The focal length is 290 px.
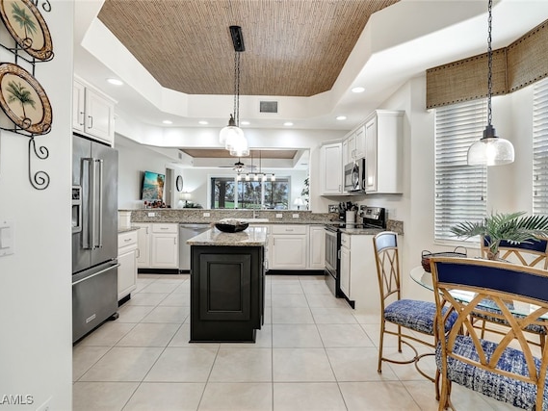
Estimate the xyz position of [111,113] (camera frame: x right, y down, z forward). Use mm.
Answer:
(-1703, -966, 3002)

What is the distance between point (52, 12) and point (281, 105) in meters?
3.68

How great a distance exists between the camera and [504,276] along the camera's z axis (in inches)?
47.3

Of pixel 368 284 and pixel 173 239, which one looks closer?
pixel 368 284

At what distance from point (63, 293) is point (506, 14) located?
10.7ft

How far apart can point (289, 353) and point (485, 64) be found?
3178mm

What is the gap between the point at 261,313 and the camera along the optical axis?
2.71 metres

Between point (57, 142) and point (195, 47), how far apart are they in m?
2.44

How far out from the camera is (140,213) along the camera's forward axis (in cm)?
514

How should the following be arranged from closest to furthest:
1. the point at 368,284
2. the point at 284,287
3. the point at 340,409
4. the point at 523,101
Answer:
the point at 340,409 < the point at 523,101 < the point at 368,284 < the point at 284,287

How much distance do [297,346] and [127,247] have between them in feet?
7.43

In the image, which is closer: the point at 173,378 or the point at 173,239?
the point at 173,378

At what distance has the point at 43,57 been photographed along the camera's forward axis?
3.69 ft

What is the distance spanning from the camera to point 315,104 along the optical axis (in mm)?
4503

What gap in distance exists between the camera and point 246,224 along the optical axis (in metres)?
3.13

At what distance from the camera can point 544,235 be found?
7.01ft

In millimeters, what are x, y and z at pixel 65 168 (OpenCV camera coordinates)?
(-913, -159, 1253)

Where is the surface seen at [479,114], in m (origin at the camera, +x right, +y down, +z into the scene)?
(2.00, -0.89, 2.79)

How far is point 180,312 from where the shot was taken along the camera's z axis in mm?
3214

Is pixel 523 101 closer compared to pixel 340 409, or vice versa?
pixel 340 409

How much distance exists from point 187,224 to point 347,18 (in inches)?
147

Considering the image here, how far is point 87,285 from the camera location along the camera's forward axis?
8.28 feet

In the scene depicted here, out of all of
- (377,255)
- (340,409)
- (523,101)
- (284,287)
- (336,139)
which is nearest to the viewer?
(340,409)
